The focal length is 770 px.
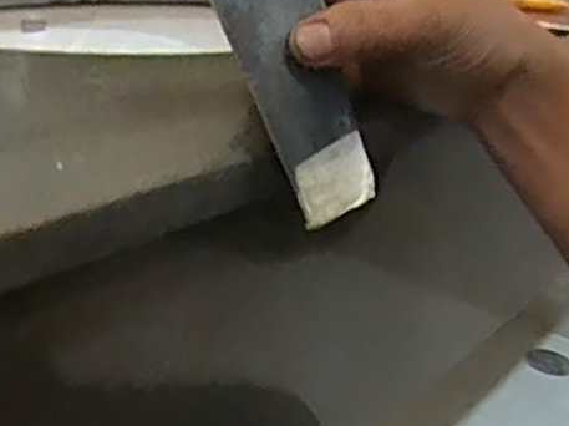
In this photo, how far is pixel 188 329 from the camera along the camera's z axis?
2.198 feet

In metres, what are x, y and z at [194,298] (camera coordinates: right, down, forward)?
(-0.075, 0.071, 0.650)

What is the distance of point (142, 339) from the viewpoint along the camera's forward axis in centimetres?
70.6

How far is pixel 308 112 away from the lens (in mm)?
287

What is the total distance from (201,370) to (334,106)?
45.2cm

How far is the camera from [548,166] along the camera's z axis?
0.372 meters

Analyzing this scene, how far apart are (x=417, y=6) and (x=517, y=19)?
0.061m

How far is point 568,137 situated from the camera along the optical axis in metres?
0.361

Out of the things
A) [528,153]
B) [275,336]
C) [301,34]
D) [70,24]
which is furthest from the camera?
[70,24]

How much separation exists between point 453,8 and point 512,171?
0.111 m

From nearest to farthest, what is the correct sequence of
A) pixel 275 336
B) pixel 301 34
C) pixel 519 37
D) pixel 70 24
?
pixel 301 34 → pixel 519 37 → pixel 275 336 → pixel 70 24

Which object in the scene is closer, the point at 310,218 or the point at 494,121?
the point at 310,218

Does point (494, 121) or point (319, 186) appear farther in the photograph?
point (494, 121)

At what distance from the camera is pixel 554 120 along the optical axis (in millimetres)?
357

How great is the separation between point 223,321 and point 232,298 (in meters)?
0.024

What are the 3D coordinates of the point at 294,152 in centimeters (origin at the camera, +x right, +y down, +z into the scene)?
(0.4, -2.2, 27.8)

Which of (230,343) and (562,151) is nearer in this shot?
(562,151)

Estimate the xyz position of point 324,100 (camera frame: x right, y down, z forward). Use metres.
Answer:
(0.015, -0.043, 0.296)

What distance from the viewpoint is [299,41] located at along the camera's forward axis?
0.919ft

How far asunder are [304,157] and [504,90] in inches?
4.61

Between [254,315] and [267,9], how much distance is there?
0.412m

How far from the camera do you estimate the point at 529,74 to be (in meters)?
0.341

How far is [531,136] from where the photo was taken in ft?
1.194
